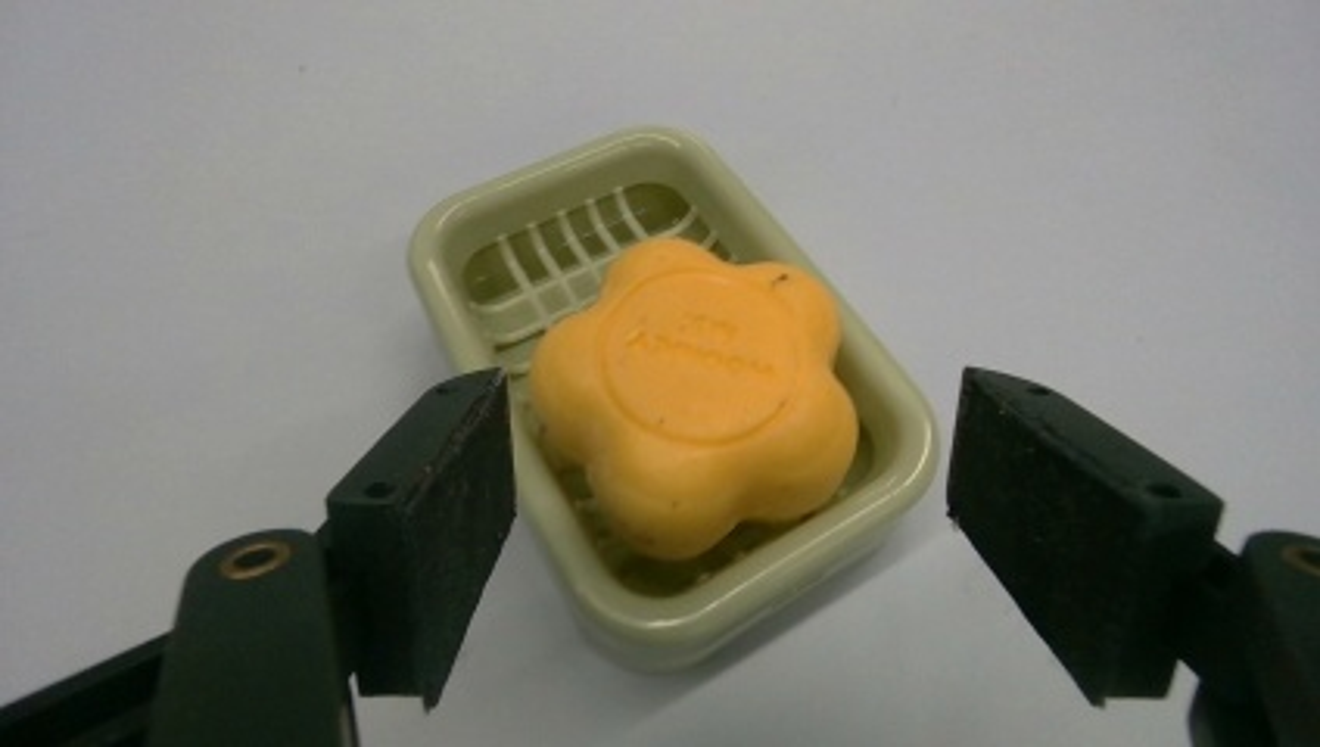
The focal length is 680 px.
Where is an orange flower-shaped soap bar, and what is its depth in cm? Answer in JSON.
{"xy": [689, 396], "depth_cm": 12.4}
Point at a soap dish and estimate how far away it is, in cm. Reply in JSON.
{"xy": [521, 241], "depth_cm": 18.3}
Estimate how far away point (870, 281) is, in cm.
20.1
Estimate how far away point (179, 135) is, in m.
0.228
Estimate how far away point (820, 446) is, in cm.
12.3
